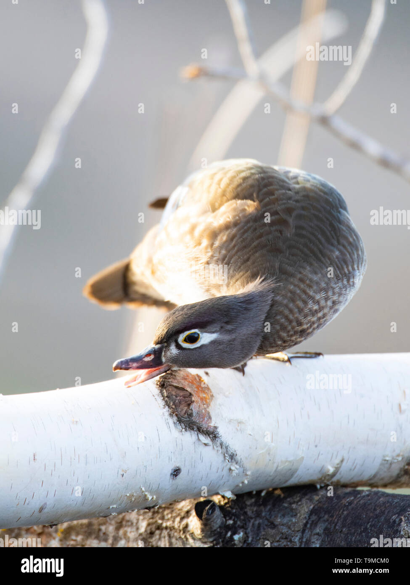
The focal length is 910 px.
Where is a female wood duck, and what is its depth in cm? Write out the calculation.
Position in the image: (239, 268)
Opposite edges: (115, 364), (348, 214)
Size in pixels = sqrt((348 - 115)**2 + (364 - 214)**2) = 277 px
Actual size ~ 17.0 cm
Distance = focal length * actual size / size in pixels = 910 * 17.0 / 277 = 55.8 cm
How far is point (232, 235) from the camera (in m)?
0.559
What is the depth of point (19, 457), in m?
0.409
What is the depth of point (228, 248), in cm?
56.0
